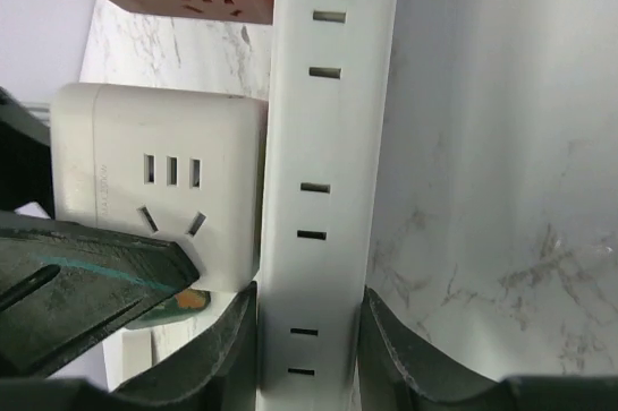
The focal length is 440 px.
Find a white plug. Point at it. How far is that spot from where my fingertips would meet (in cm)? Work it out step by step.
Where the fingertips would meet: pixel (312, 297), depth ≈ 14.9 cm
White plug: pixel (159, 163), depth ≈ 11.6 cm
Forward = object depth − fingertip depth = 11.6 − 14.9 = -3.3 cm
Right of the fingertips ≈ -4.0 cm
Down from the fingertips ≈ -4.0 cm
Straight-line distance = √(forward² + right² + down²) = √((-3.3)² + (-4.0)² + (-4.0)²) = 6.5 cm
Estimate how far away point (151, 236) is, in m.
0.122
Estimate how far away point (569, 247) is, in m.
0.120
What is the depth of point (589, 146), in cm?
11.4
